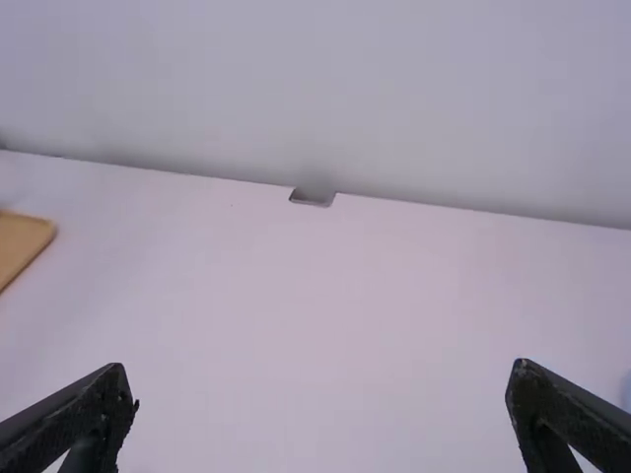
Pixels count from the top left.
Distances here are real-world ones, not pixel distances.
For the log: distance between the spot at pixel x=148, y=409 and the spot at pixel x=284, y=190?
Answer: 13.0 in.
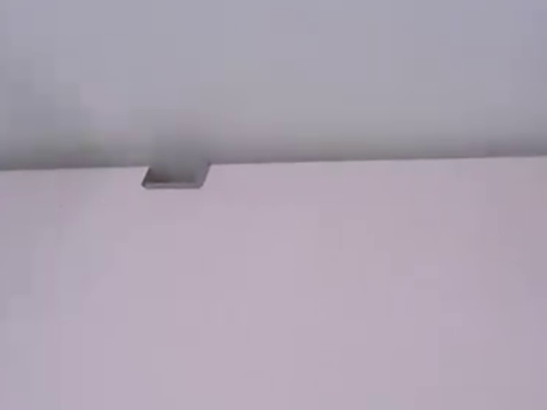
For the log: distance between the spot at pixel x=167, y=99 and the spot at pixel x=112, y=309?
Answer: 8.0 in.
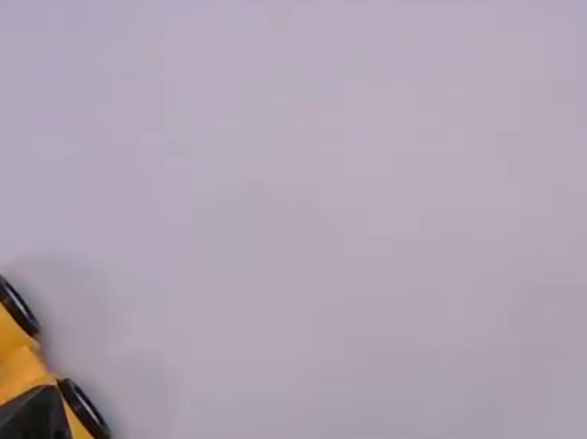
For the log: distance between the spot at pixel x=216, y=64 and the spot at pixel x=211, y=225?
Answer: 3.3 in.
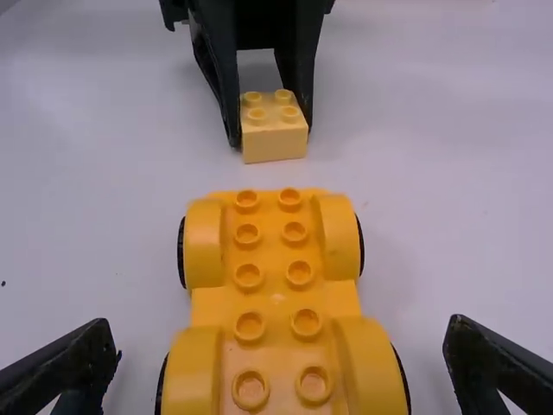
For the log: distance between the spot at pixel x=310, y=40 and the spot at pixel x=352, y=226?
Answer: 4.2 in.
